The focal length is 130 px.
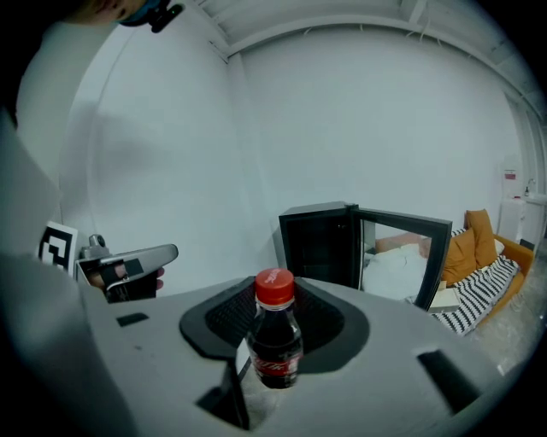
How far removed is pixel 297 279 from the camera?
96 mm

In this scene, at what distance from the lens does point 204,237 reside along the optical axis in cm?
59.5

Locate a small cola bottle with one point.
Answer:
[273, 340]

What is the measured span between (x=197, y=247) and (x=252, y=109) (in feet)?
3.71

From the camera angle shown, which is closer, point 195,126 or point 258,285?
point 258,285

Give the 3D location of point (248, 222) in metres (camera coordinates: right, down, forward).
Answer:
(-0.199, 0.050, 0.961)

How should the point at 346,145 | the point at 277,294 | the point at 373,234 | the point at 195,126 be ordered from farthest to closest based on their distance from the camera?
the point at 346,145 → the point at 195,126 → the point at 373,234 → the point at 277,294

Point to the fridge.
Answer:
(323, 242)

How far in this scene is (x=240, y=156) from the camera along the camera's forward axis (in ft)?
3.17

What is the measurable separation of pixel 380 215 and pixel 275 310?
1.530 ft

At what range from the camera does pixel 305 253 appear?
2.849 ft

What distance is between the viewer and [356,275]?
1.776 feet

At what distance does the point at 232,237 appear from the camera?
2.579 ft

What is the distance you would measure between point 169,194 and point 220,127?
62.9 cm

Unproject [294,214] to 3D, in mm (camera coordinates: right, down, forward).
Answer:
(101, -6, 649)

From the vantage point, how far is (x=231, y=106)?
903 mm

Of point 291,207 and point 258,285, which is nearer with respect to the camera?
point 258,285

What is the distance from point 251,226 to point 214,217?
35.8 cm

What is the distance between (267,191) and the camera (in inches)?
38.70
